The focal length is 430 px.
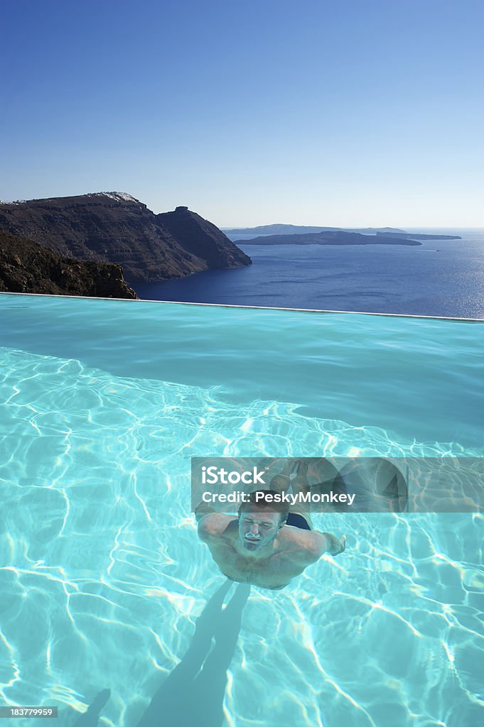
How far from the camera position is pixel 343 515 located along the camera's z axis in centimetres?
364

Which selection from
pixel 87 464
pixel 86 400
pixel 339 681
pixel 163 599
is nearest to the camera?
pixel 339 681

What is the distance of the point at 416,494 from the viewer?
388cm

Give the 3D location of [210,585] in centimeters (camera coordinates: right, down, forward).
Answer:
(-21, 149, 289)

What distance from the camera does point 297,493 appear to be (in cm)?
368

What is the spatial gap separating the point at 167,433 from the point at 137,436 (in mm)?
322

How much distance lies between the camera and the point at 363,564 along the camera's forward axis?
3.11 meters

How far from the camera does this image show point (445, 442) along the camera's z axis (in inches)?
183

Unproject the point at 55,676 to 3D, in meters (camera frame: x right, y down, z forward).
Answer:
(-0.99, 1.67, 2.31)

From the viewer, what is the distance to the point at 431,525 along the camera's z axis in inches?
137

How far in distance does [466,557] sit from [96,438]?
11.7ft

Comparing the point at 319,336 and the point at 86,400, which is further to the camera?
the point at 319,336

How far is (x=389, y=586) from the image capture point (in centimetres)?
290

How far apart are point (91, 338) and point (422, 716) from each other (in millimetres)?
7545

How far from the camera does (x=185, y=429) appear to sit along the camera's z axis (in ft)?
16.0

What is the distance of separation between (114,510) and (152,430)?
1295 millimetres

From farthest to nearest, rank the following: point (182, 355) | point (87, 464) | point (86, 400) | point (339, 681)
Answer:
point (182, 355) → point (86, 400) → point (87, 464) → point (339, 681)

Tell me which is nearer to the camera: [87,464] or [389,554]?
[389,554]

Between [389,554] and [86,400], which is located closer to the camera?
[389,554]

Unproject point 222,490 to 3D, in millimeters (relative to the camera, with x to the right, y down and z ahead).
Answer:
(-176, 1167, 3955)

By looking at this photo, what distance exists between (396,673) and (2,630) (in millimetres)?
2250

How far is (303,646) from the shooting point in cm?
252

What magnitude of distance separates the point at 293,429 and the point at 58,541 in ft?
8.58
